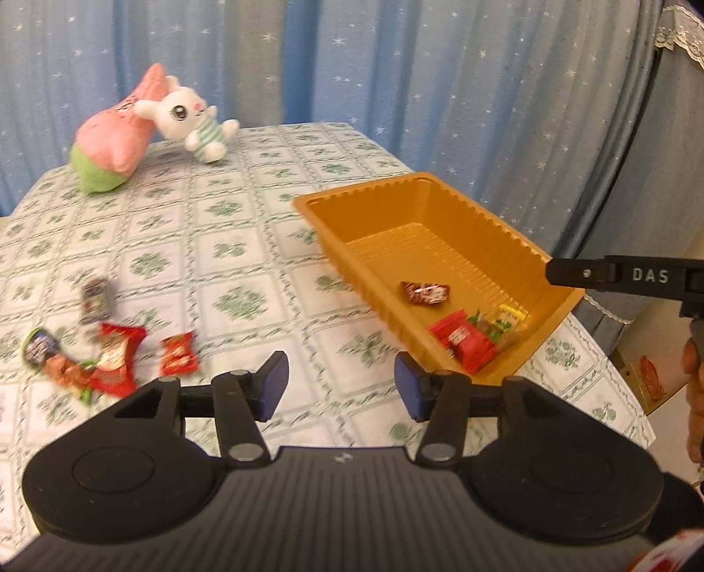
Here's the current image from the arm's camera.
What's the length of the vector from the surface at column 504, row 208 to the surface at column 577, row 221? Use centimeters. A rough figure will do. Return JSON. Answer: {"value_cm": 30}
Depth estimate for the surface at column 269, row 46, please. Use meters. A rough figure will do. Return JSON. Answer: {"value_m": 0.58}
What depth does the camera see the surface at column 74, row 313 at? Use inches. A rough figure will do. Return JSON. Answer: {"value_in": 10}
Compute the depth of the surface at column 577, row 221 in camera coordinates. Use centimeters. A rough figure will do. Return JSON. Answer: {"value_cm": 100}
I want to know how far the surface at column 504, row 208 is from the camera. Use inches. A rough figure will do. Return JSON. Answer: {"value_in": 44}
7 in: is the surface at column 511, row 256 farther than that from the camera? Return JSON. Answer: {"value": true}
